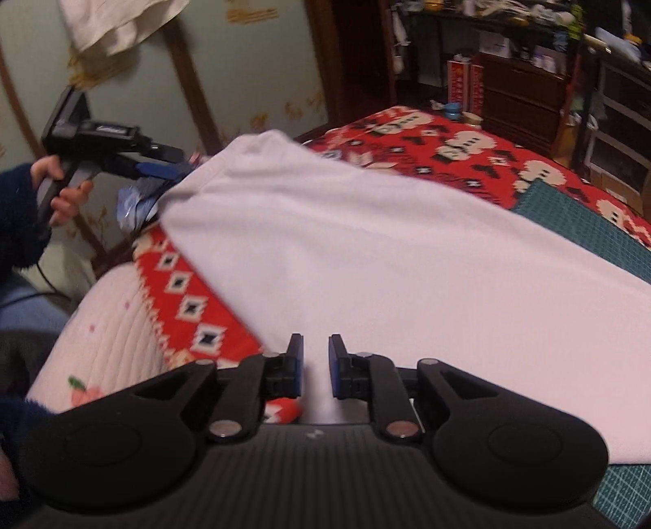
camera-to-point at (356, 51) distance: 2087 millimetres
nearer of the point at (492, 62) and the point at (492, 130): The point at (492, 62)
the point at (560, 213) to the quilted pink-and-white cushion at (101, 337) straight line: 538 millimetres
camera-to-quilted pink-and-white cushion at (101, 337) distance: 245 millimetres
